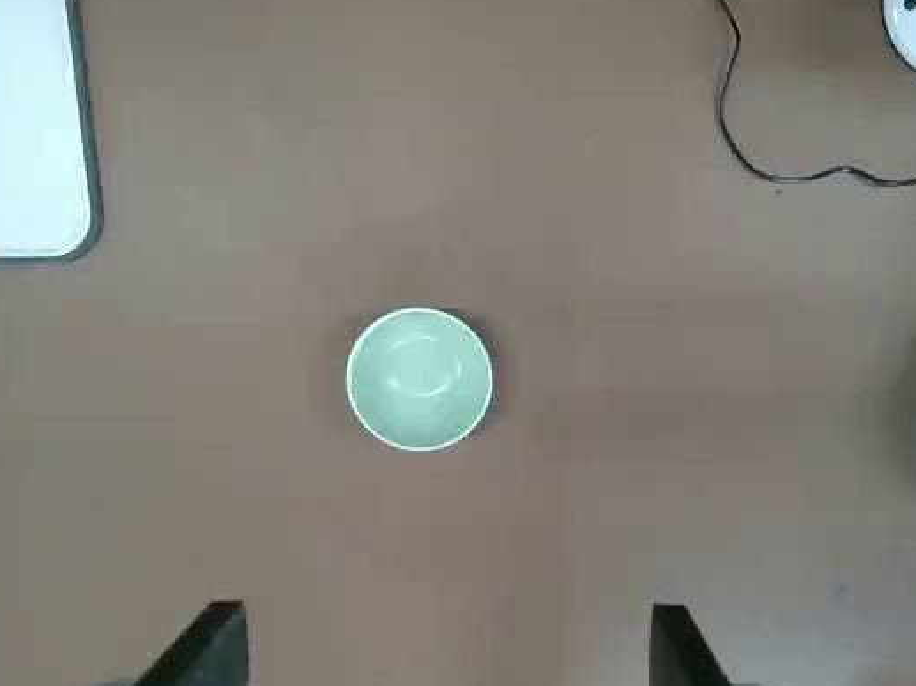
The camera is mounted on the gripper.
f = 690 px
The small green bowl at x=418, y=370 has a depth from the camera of 598 millimeters.
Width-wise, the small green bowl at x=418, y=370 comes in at 122 millimeters.
